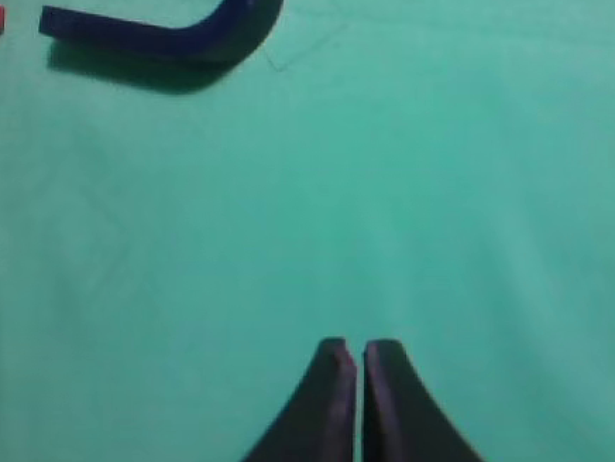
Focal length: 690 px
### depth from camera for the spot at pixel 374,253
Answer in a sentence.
The spot at pixel 374,253 has a depth from the camera of 275 mm.

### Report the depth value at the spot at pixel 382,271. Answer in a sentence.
The spot at pixel 382,271 lies at roughly 274 mm from the camera.

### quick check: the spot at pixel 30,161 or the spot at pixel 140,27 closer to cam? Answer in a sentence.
From the camera's viewpoint, the closer of the spot at pixel 30,161 and the spot at pixel 140,27 is the spot at pixel 140,27.

